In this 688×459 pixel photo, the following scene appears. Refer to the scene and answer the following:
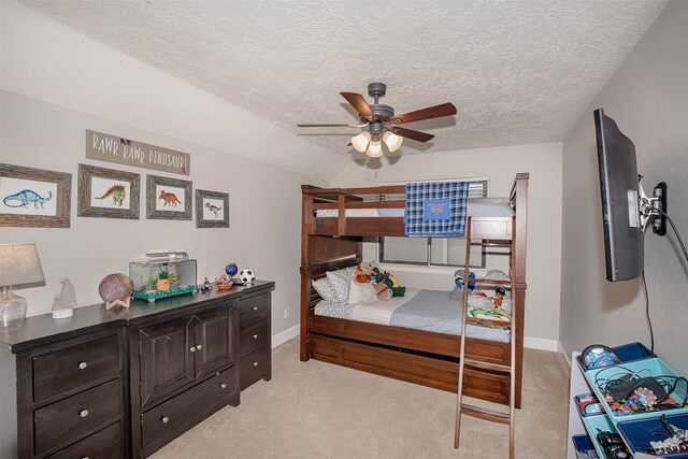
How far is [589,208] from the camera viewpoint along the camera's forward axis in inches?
111

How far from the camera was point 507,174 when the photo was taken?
418 cm

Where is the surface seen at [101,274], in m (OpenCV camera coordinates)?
(-1.78, 0.33, 2.27)

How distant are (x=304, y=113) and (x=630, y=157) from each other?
8.16 ft

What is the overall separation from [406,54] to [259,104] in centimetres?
147

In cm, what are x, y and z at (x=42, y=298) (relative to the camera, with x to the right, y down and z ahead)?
(-191, 44, 196)

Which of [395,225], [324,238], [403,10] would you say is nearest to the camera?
[403,10]

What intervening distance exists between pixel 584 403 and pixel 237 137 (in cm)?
342

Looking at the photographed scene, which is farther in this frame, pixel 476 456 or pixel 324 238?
pixel 324 238

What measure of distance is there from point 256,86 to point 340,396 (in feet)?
9.03

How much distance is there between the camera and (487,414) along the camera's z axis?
2186mm

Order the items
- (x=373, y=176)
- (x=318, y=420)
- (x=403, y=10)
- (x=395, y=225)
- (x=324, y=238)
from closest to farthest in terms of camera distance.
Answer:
(x=403, y=10) → (x=318, y=420) → (x=395, y=225) → (x=324, y=238) → (x=373, y=176)

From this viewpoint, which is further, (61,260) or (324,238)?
(324,238)

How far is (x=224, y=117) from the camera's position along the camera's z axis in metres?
2.91

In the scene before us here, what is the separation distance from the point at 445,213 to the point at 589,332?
1673 mm

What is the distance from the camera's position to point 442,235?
2783 millimetres

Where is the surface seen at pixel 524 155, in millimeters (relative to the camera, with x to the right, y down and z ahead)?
(2376, -979, 4082)

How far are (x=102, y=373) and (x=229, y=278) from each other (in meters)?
1.29

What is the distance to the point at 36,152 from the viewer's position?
75.7 inches

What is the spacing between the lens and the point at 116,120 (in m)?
2.34

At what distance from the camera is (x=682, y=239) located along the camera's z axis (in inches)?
57.0

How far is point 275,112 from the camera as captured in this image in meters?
3.04

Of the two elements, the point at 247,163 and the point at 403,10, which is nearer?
the point at 403,10
